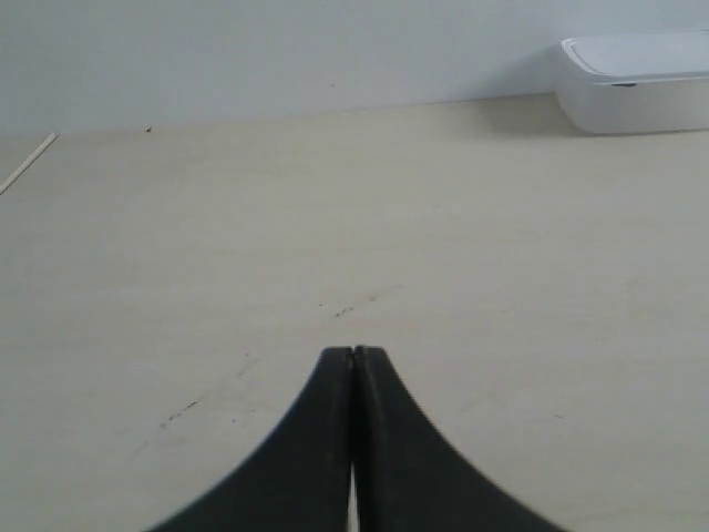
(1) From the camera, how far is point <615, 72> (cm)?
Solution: 51.9 centimeters
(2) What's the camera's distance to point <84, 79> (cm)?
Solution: 64.6 centimeters
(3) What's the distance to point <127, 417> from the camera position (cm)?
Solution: 32.6 centimeters
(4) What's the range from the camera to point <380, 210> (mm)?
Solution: 484 millimeters
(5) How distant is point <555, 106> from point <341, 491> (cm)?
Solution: 62.9 centimeters
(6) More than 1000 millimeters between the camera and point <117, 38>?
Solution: nope
